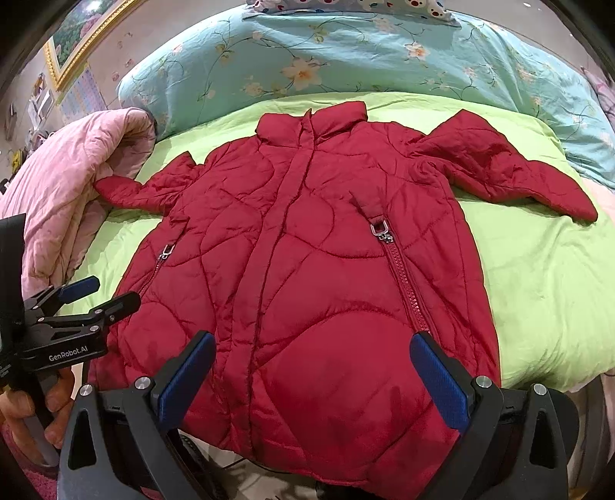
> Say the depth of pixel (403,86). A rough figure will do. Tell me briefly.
47cm or so.
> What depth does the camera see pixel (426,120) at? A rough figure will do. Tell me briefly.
Maybe 44cm.
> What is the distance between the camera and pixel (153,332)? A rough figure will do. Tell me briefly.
Looks like 25cm.
